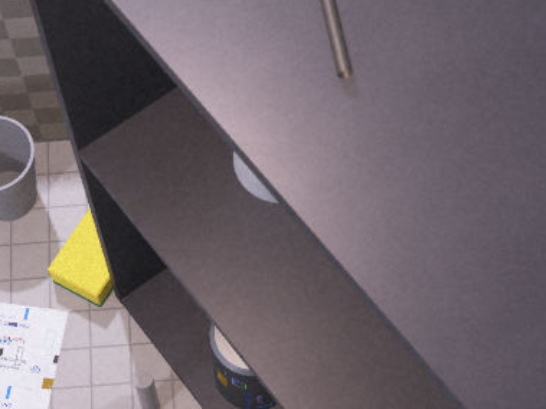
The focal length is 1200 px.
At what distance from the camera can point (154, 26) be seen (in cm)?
55.7

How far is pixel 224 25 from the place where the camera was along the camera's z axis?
558mm

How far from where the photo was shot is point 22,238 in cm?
115.7

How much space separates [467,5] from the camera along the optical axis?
564mm

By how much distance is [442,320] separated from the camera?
1.622 ft

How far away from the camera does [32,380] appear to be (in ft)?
3.586

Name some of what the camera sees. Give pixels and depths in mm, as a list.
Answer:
- cylinder (146, 392): 1016 mm

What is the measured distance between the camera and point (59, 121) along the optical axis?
65.34 inches

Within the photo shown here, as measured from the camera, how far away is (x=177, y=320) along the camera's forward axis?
1111 millimetres
